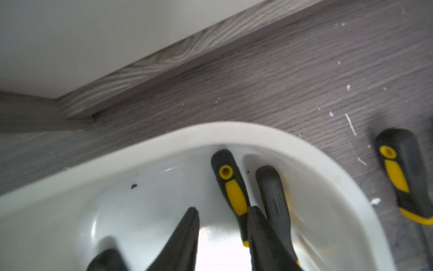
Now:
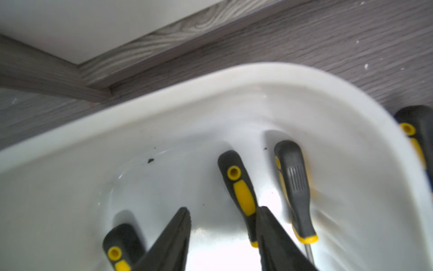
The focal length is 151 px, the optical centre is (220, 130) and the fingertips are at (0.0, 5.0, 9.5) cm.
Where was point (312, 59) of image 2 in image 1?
[294, 81]
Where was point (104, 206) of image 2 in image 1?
[87, 234]
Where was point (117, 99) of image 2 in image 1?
[100, 126]
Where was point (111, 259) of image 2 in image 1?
out of view
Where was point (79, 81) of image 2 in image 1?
[57, 115]
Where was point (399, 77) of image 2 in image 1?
[381, 97]
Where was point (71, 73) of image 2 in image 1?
[48, 109]
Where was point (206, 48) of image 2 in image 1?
[187, 73]
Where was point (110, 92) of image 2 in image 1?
[92, 119]
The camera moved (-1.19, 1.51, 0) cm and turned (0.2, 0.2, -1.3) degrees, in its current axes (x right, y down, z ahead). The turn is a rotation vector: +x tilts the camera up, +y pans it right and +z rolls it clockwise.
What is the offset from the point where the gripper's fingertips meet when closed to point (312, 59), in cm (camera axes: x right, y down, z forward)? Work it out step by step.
Match in image 1: (294, 81)
Lens distortion: small
Corrected for the turn = (294, 81) rotated by (-0.2, -0.2, 1.3) degrees = (294, 83)
Disparity in y = 83 - 59 = 24 px
Pixels from centre = 83 - 130 = -47 px
Depth = (focal length * move down - pixels from centre * move ahead) / disparity = (151 * 1.51 - (-47) * 0) / 24 = (228.01 - 0) / 24 = 228.01 / 24 = 9.5 cm
Right of the camera ≈ 5.8 cm
Down from the camera ≈ -4.2 cm
From the fingertips = (right, down, depth) - fingertips = (5.8, -4.2, 9.5) - (0.0, 5.0, 9.5) = (5.8, -9.2, 0.0) cm
If I closed now, would that point be between the fingertips? no
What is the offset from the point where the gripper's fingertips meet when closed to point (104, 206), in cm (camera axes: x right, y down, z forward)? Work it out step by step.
Match in image 1: (87, 234)
Lens distortion: small
Corrected for the turn = (87, 234) rotated by (-0.2, -0.2, 1.3) degrees = (83, 232)
Disparity in y = 232 - 206 = 26 px
Pixels from centre = 232 - 130 = 102 px
Depth = (focal length * move down - pixels from centre * move ahead) / disparity = (151 * 1.51 - 102 * 0) / 26 = (228.01 - 0) / 26 = 228.01 / 26 = 8.8 cm
Right of the camera ≈ -6.7 cm
Down from the camera ≈ 4.1 cm
From the fingertips = (right, down, depth) - fingertips = (-6.7, 4.1, 8.8) - (0.0, 5.0, 9.5) = (-6.7, -0.9, -0.7) cm
If I closed now, would that point be between the fingertips? no
